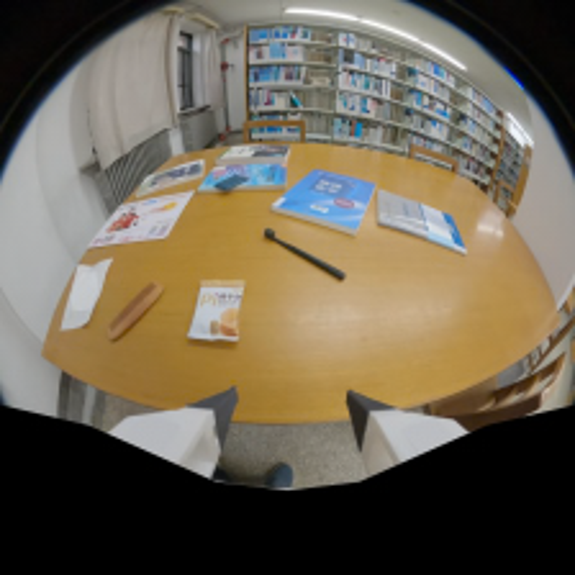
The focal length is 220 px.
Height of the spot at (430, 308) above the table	0 centimeters
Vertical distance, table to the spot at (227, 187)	2 centimeters
